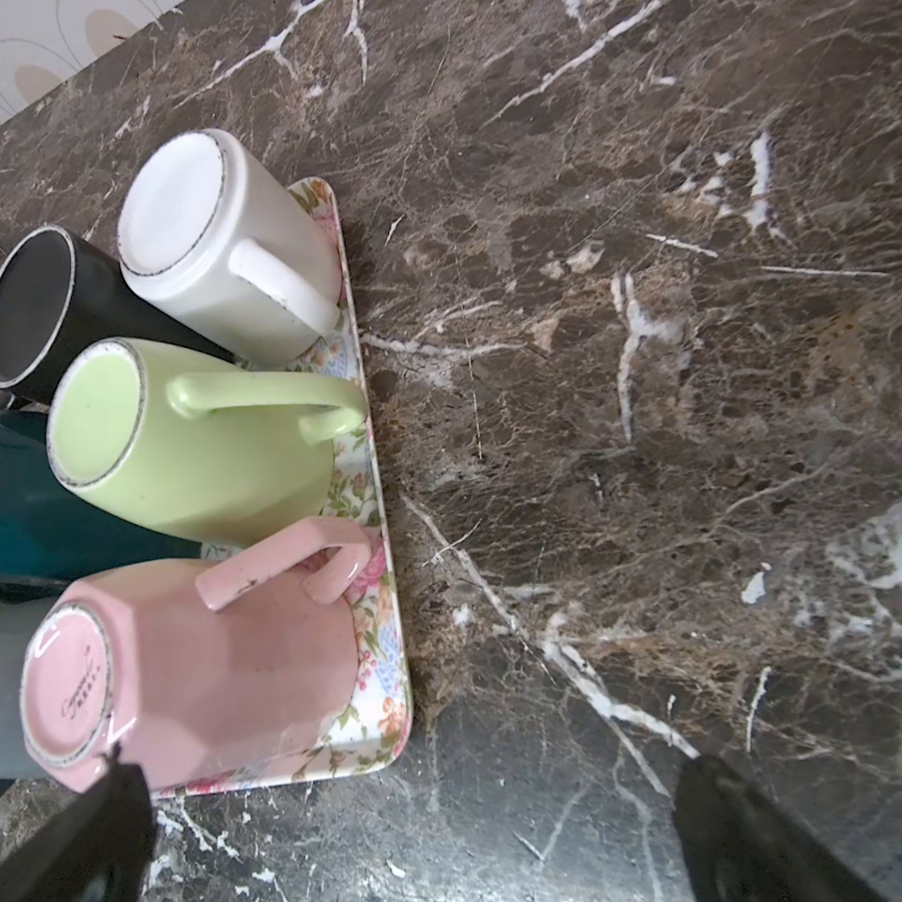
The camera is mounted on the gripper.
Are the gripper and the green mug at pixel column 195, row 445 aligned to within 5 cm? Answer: no
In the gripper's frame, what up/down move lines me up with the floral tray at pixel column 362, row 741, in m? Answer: You'd move 0.118 m down.
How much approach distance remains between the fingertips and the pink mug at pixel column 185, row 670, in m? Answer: 0.069 m forward.
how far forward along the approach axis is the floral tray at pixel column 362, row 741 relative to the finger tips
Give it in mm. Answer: 106 mm along the approach axis.
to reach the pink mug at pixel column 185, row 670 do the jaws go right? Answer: no
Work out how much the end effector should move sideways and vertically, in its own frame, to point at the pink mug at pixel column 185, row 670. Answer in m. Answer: Go 0.077 m left and 0.043 m down.
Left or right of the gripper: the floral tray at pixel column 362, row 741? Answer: Should be left.
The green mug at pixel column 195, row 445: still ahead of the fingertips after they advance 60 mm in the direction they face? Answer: yes
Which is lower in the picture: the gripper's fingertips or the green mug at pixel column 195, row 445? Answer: The gripper's fingertips are lower in the picture.
